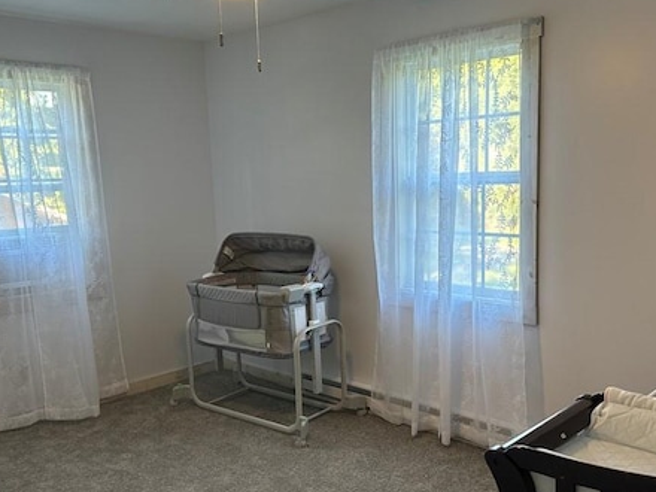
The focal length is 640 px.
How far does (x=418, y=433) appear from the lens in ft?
11.5

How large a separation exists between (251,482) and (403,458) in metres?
0.77

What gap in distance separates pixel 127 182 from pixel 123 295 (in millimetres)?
752

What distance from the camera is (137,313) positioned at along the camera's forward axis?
4.39 metres

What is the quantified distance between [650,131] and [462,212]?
36.6 inches

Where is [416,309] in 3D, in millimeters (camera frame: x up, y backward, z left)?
(-340, -3428, -476)

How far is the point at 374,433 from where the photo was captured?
3.55 meters

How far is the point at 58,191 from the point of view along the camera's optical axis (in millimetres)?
3866

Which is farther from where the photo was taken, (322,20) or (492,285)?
(322,20)

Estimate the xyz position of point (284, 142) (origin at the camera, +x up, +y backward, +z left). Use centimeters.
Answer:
(67, -420, 28)

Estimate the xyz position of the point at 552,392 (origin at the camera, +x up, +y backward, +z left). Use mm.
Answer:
(-715, -3090, -1093)

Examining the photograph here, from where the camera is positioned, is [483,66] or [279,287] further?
[279,287]

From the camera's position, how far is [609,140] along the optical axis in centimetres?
276

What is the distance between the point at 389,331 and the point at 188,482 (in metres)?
1.35

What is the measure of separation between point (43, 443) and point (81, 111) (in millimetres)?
1955

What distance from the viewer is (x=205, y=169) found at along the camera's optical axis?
469 centimetres

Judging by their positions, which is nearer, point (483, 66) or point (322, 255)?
point (483, 66)

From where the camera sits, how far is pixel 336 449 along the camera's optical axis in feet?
11.0

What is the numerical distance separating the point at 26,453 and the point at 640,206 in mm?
3286

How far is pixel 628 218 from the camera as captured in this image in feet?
8.97

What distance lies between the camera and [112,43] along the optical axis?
4.15 metres
